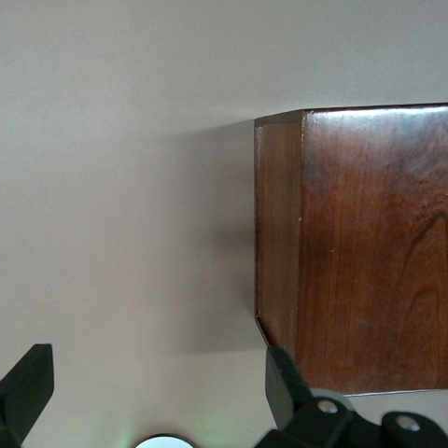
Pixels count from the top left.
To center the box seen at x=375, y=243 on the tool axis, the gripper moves 22.5 centimeters to the right and 2.5 centimeters up.
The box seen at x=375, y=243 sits 32.9 centimeters from the gripper's fingertips.
